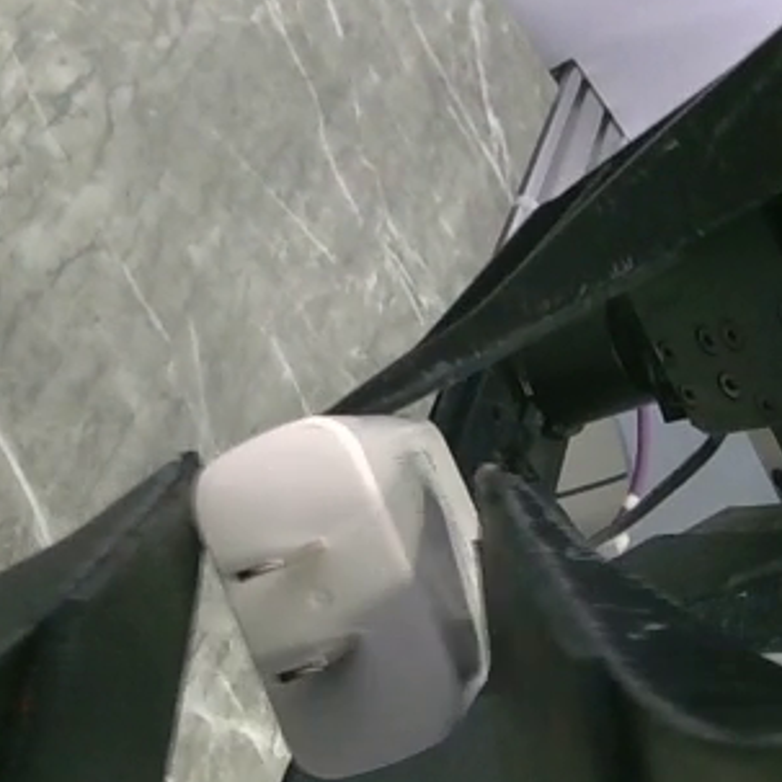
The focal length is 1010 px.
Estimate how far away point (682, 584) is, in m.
0.163
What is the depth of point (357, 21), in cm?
51.7
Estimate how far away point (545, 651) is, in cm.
8.9
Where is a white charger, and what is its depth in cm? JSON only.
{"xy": [336, 522], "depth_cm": 13.4}
